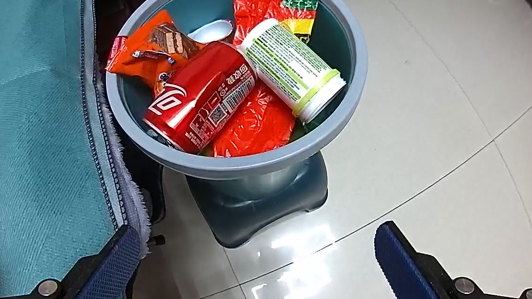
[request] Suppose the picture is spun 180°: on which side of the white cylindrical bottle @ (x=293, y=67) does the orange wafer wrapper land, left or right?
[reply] Right.
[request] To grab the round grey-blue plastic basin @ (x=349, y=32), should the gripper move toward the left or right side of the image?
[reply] Right.
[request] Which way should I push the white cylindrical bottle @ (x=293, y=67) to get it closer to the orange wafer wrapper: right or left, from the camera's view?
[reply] Left.
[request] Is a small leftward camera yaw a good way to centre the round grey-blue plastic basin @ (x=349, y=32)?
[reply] No.
